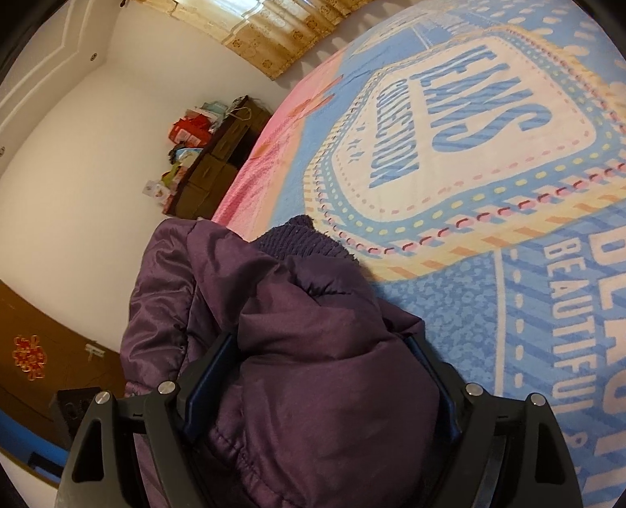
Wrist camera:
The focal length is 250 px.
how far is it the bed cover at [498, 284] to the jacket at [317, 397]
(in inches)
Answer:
Around 3.3 in
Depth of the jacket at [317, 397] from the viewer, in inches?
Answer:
Around 2.6 in
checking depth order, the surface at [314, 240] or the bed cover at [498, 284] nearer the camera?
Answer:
The bed cover at [498, 284]
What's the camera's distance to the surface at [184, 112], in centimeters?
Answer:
Around 202.6 cm
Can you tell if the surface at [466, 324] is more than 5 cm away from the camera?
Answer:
Yes
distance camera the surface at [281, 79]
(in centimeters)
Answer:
Around 174.3 cm
